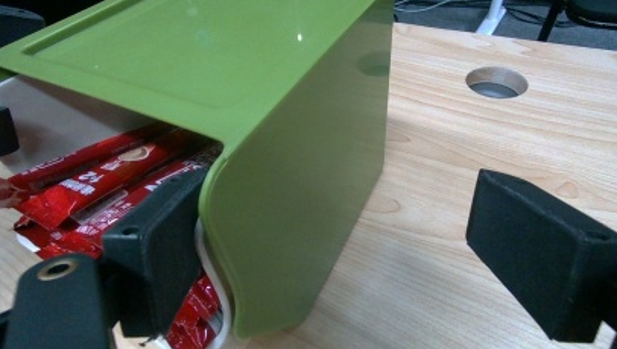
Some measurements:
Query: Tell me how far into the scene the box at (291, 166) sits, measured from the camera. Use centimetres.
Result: Around 11.0 centimeters.
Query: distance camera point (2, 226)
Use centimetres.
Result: Looks like 24.7 centimeters.
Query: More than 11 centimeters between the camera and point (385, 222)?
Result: Yes
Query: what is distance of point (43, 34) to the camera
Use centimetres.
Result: 14.8 centimeters, roughly.
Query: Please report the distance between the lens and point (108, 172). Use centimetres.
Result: Maybe 15.6 centimeters.
